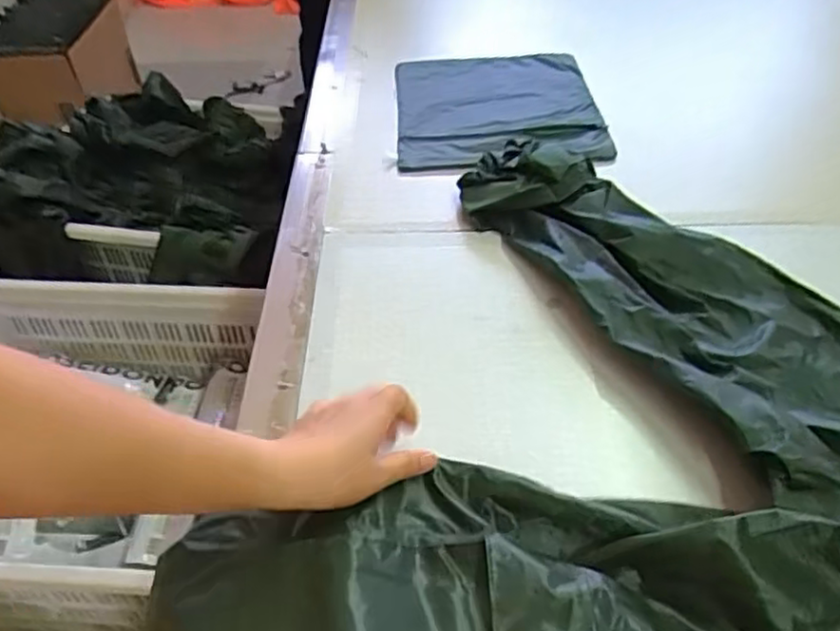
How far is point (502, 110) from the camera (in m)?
0.95
